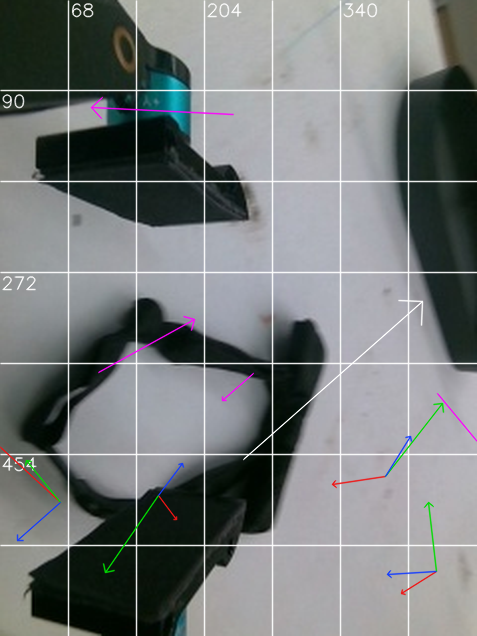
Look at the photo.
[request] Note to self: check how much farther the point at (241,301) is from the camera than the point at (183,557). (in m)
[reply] Roughly 0.115 meters
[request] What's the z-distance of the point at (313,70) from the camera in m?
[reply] Roughly 0.236 meters
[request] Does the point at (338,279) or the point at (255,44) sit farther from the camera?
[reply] The point at (338,279)
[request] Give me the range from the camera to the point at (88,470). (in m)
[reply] Roughly 0.141 meters
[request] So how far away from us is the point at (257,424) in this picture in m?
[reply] Roughly 0.204 meters
